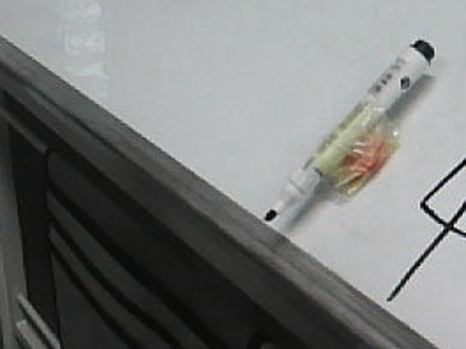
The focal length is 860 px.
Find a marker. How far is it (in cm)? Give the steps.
Position in the image: (412, 66)
Edges: (271, 220), (429, 44)
Size in pixels = sqrt((429 - 271)**2 + (220 - 44)**2) = 237 px
Physical size ~ 13.3 cm
Distance = focal length * physical size / size in pixels = 860 * 13.3 / 237 = 48.3 cm
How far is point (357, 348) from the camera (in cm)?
41.9
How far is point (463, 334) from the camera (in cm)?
39.2
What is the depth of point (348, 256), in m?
0.45
